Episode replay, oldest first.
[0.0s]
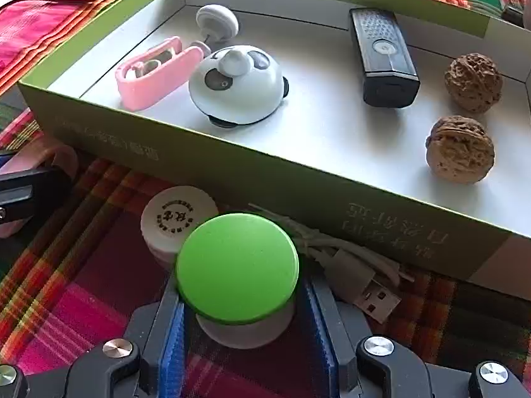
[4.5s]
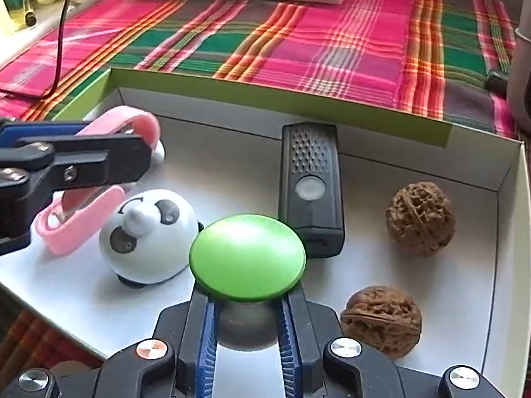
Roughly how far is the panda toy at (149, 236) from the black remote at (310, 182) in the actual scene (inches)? Approx. 3 inches.
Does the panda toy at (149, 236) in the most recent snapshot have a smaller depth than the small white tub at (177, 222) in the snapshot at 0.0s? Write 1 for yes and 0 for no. 0
